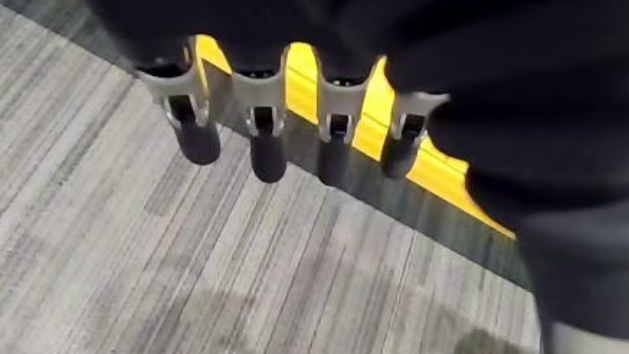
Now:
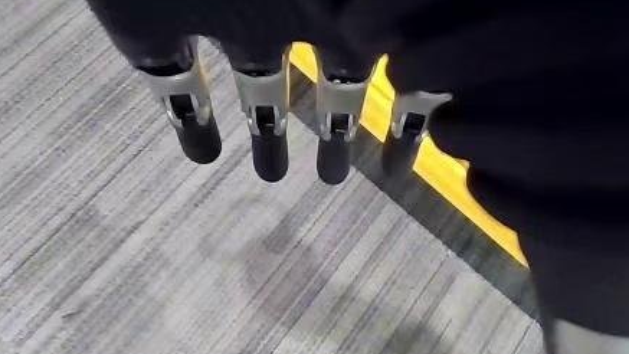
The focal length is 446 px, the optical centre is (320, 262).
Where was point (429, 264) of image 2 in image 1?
[314, 200]
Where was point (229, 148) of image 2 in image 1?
[85, 122]
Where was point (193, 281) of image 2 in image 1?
[79, 258]
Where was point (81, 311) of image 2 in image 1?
out of view
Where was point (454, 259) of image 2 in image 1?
[334, 192]
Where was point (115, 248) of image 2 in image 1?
out of view
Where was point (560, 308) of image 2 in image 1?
on the gripper
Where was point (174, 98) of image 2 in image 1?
on the gripper
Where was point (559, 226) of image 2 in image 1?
on the gripper
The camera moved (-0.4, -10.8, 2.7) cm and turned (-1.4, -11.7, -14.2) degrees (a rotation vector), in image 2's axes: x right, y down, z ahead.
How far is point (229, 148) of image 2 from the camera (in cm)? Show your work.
Same point in image 1: (85, 122)
Lens distortion: small
With the camera's turn undone = (85, 122) rotated by (1.4, 11.7, 14.2) degrees = (228, 81)
Parallax in y = 81 - 148 = -67 px
Pixels from centre = 81 - 262 = -181 px
Depth = (focal length * move down - pixels from centre * move ahead) / parallax = (446 * (-10.8) - (-181) * 2.7) / (-67) = (-4816.8 - (-488.7)) / (-67) = -4328.1 / (-67) = 64.6 cm
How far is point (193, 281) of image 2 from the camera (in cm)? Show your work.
Same point in image 1: (79, 258)
Lens distortion: small
With the camera's turn undone = (79, 258) rotated by (1.4, 11.7, 14.2) degrees = (194, 204)
Parallax in y = 204 - 281 = -77 px
Pixels from centre = 204 - 262 = -58 px
Depth = (focal length * move down - pixels from centre * move ahead) / parallax = (446 * (-10.8) - (-58) * 2.7) / (-77) = (-4816.8 - (-156.6)) / (-77) = -4660.2 / (-77) = 60.5 cm
